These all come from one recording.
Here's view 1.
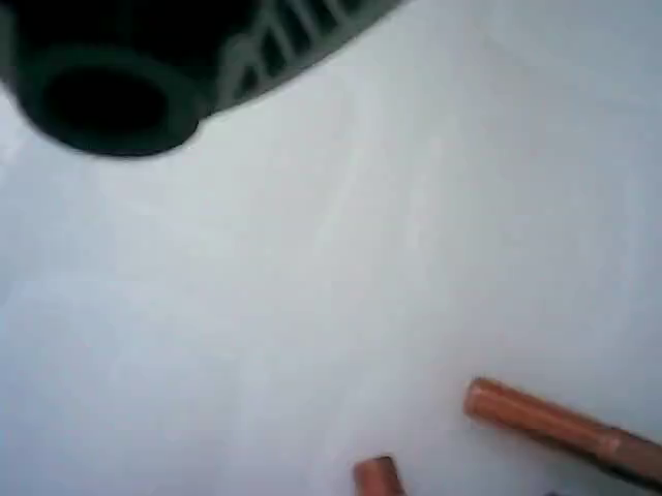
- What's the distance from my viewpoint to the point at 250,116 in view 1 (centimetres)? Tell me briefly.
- Estimated at 20.9 centimeters.
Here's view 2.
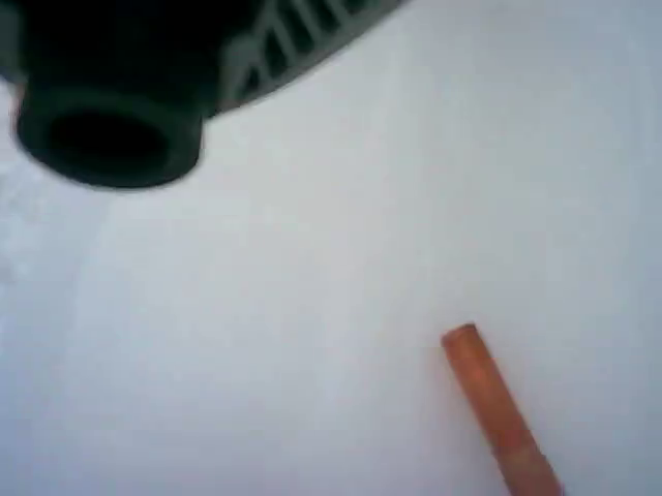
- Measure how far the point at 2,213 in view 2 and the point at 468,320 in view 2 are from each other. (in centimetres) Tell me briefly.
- About 24.5 centimeters.
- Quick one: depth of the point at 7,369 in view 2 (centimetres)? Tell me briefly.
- The depth is 25.6 centimeters.
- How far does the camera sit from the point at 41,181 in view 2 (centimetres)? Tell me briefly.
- Around 23.4 centimeters.
